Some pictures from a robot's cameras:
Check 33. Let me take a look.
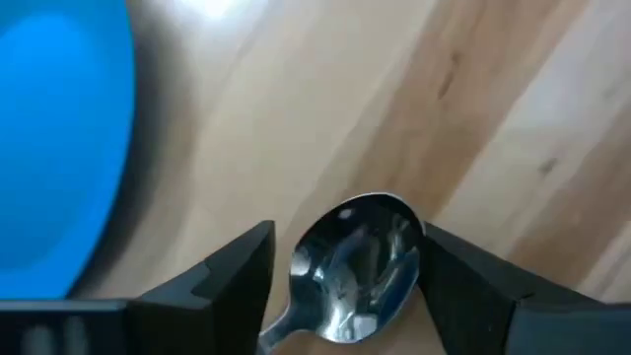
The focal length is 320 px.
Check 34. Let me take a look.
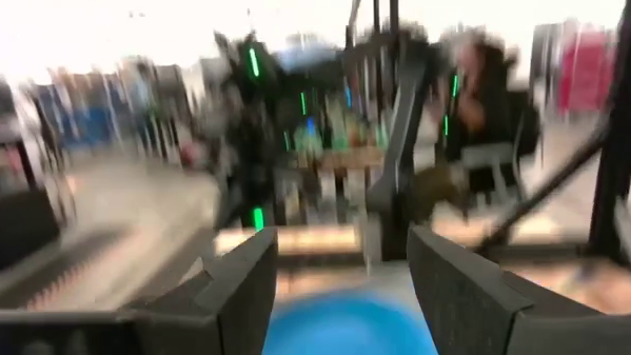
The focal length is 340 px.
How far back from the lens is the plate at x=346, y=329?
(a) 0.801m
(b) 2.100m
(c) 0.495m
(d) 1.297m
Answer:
c
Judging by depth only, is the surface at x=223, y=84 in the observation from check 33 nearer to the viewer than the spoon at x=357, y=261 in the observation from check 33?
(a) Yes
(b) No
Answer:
b
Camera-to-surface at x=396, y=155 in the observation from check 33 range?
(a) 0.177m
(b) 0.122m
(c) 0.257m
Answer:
b
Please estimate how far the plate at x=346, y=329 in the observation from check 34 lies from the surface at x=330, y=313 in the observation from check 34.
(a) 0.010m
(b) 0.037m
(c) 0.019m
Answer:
b
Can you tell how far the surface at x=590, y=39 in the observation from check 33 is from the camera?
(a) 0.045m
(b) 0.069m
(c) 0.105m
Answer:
c
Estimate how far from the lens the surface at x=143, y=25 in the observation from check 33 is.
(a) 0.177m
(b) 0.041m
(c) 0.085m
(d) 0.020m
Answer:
a
